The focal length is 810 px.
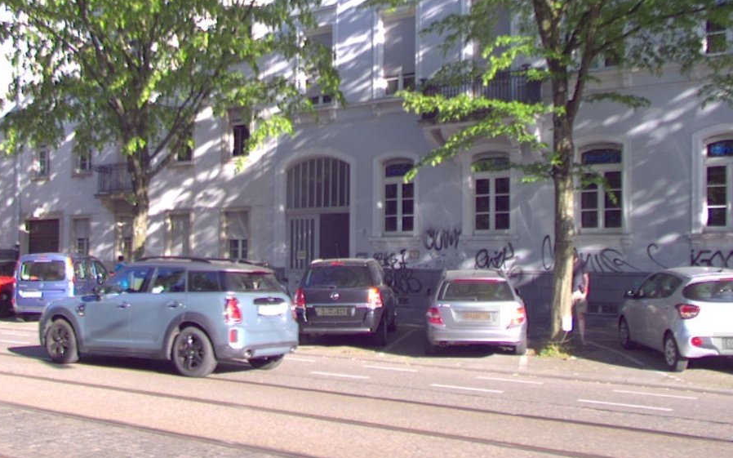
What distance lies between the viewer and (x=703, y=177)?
17.7m

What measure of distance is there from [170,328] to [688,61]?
12.5 metres

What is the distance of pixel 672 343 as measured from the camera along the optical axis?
12667 millimetres

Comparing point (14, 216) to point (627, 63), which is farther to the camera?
point (14, 216)

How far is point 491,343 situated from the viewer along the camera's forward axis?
43.7 feet

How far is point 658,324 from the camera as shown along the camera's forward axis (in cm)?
1320

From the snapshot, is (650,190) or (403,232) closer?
(650,190)

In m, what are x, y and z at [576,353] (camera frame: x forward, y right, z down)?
(13.99, 3.52, 2.04)

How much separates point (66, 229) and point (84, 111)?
23.4ft

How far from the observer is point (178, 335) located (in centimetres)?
1082

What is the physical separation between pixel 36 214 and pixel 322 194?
12.0m

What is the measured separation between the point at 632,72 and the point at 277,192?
1031 cm

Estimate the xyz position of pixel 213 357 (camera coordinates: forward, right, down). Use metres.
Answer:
(10.51, -2.01, 1.63)

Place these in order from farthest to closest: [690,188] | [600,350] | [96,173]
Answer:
[96,173], [690,188], [600,350]

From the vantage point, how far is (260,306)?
10243mm

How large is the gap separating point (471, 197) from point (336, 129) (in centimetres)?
454

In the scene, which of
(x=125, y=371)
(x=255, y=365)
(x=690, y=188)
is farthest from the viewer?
(x=690, y=188)

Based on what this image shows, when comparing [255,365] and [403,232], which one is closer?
[255,365]

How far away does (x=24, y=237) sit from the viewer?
3061 cm

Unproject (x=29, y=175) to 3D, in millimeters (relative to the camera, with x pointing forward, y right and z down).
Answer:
(30405, -12890, -2008)

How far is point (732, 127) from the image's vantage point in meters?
17.3

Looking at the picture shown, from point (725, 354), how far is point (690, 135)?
702 cm

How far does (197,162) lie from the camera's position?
25558 mm
